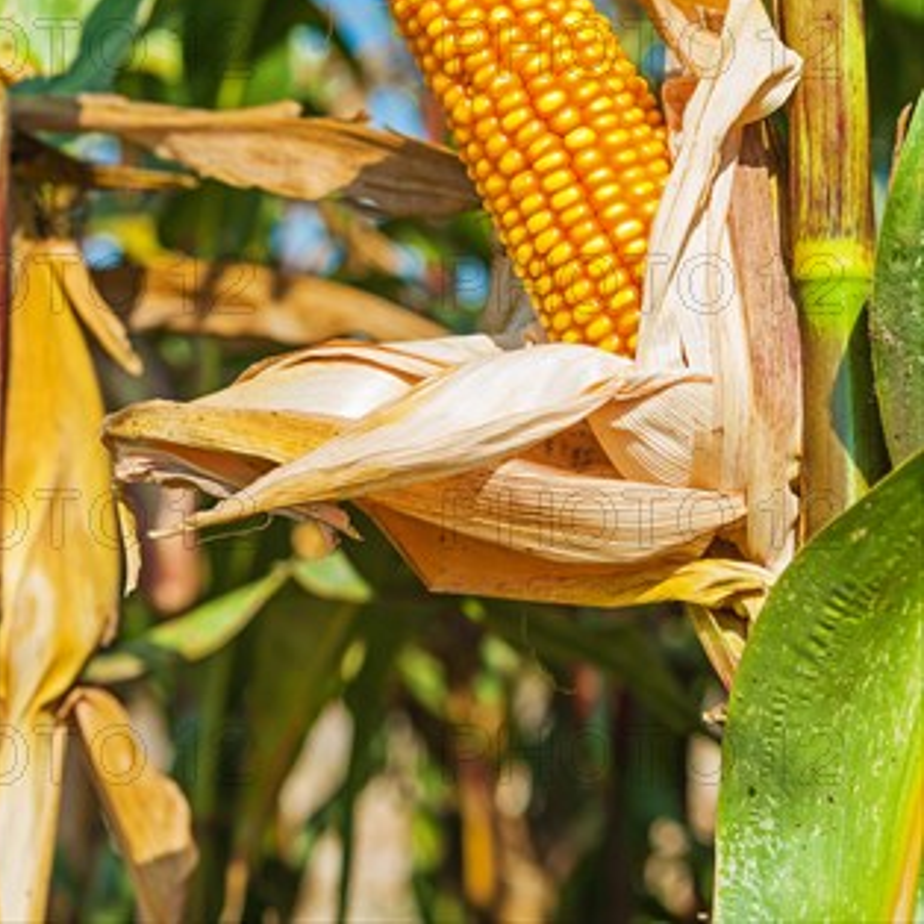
Along the camera's viewing axis, the dried brown leaf at (275,148) is 36 inches out.
The distance separating the dried brown leaf at (275,148) and the papery husk at (560,410) is roughly 10 inches.
The camera is separated from the papery husk at (560,410) by 27 inches.
